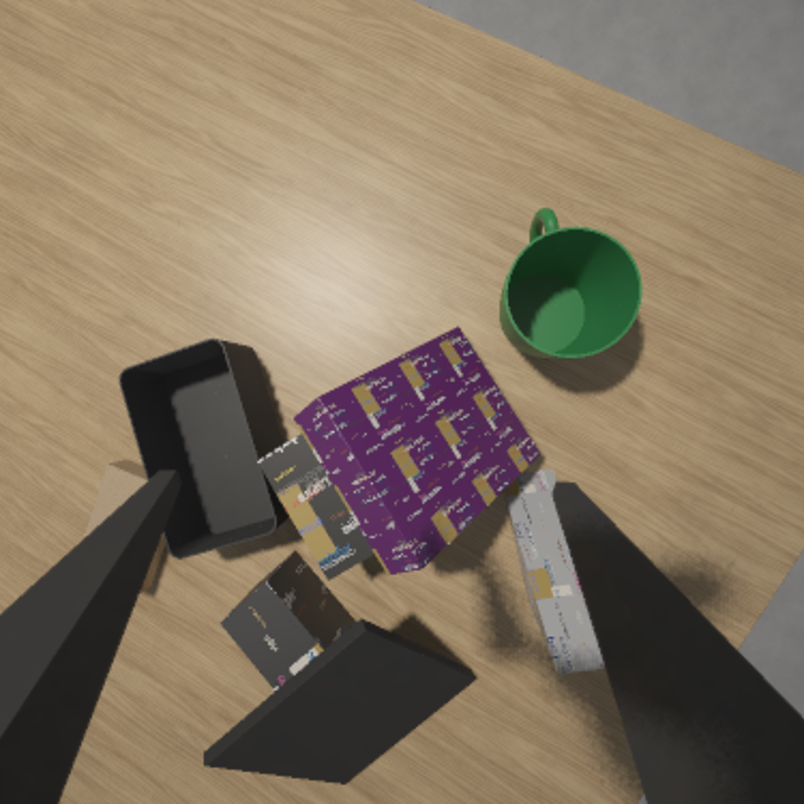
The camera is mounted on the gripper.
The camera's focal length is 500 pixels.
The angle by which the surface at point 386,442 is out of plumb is 43 degrees.
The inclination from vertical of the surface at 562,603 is 44 degrees.
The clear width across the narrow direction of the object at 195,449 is 10 cm.
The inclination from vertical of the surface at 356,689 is 48 degrees.
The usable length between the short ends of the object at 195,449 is 17 cm.
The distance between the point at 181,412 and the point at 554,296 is 37 cm.
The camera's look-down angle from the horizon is 85 degrees.
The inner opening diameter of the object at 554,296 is 9 cm.
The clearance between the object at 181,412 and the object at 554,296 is 22 cm.
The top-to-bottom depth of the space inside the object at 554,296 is 10 cm.
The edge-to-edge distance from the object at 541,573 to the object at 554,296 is 10 cm.
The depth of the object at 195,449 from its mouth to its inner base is 7 cm.
